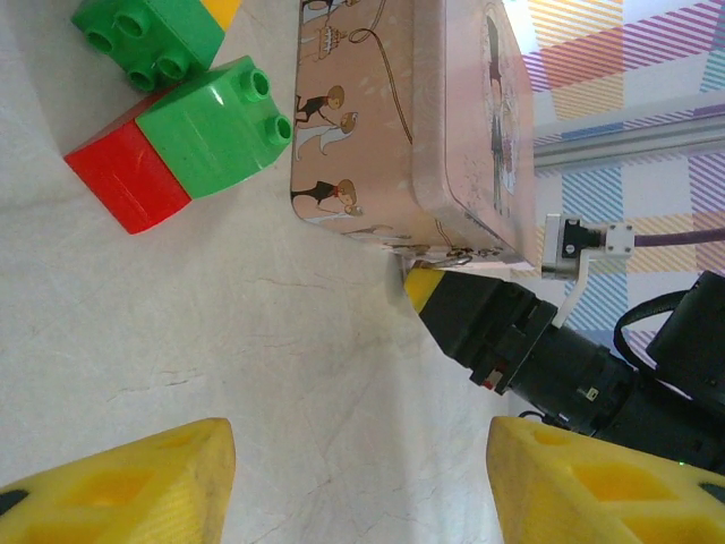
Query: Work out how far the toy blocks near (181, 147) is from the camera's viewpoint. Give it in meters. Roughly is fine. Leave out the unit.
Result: 0.14
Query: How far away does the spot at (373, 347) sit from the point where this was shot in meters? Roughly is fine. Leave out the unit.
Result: 0.31
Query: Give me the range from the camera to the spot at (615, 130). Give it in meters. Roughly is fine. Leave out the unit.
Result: 0.70
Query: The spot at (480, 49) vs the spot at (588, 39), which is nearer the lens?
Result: spot at (480, 49)
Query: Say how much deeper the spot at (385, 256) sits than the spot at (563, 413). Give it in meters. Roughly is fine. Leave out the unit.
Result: 0.06
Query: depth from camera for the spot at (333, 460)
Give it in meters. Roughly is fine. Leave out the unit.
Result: 0.26
